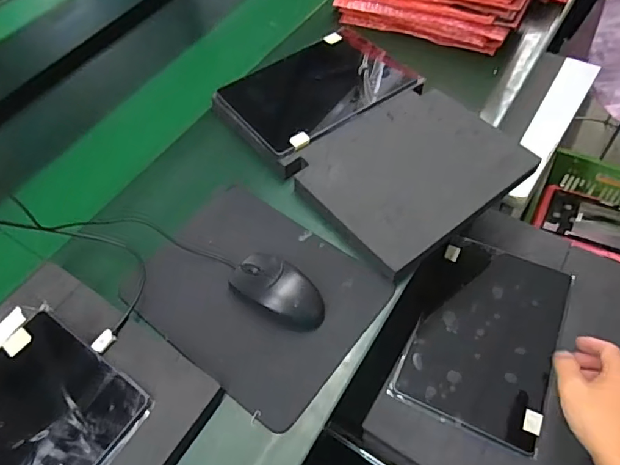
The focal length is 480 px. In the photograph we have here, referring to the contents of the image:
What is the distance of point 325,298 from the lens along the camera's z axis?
53.3 cm

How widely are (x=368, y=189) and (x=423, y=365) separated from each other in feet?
0.745

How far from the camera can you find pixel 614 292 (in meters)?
0.648

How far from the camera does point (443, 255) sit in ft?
2.250

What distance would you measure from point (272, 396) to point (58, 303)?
0.257 meters

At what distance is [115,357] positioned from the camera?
18.96 inches

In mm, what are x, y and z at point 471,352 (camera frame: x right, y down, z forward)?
(201, 150, 604)

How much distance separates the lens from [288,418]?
46.7 cm

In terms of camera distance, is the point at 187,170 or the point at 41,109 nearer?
the point at 187,170

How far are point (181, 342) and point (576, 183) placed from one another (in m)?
1.192

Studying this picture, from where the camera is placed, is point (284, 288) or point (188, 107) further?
point (188, 107)

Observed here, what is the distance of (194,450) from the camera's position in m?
0.453

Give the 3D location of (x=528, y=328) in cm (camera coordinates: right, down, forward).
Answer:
(27.8, 12.2, 62.1)

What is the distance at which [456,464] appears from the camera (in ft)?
1.781

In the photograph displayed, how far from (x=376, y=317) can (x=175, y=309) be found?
0.723ft

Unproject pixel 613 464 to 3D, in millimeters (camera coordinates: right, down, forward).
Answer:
(263, 201, 427)

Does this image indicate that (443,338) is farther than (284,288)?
Yes

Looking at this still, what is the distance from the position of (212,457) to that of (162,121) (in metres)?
0.563

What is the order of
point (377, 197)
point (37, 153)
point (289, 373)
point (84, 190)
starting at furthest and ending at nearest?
point (37, 153), point (84, 190), point (377, 197), point (289, 373)

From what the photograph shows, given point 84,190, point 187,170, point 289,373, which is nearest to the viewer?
point 289,373

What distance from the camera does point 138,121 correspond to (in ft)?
2.568

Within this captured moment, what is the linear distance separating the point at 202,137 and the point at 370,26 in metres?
0.371

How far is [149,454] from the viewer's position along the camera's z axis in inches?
17.00
